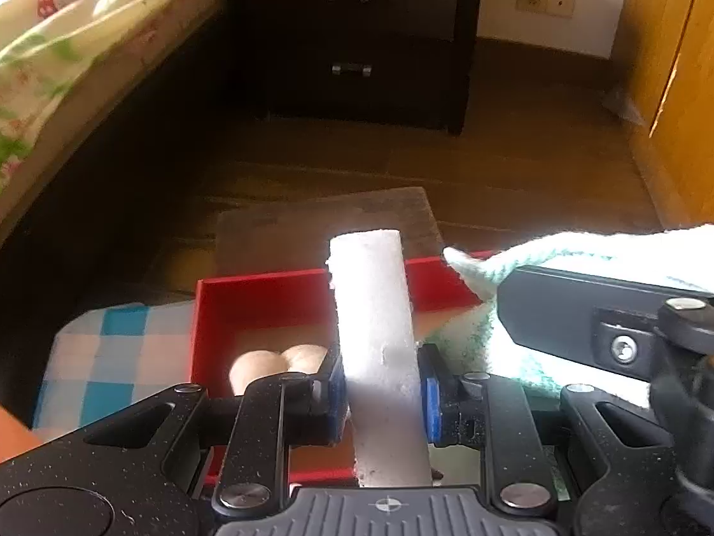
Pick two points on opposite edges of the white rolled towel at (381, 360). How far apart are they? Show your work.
True size ~ 1.7 cm
Edge pixels: (343, 365), (416, 356)
Apparent size = sqrt((416 - 343)**2 + (365 - 356)**2) = 74 px
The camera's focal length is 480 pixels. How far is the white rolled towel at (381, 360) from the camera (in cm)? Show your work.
Distance from the camera = focal length * true size / apparent size = 480 * 1.7 / 74 = 11.0 cm
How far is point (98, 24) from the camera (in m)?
0.568
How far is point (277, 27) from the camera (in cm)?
98.3
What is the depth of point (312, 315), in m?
0.449
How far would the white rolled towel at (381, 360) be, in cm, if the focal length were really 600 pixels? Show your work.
Distance from the camera = focal length * true size / apparent size = 600 * 1.7 / 74 = 13.8 cm
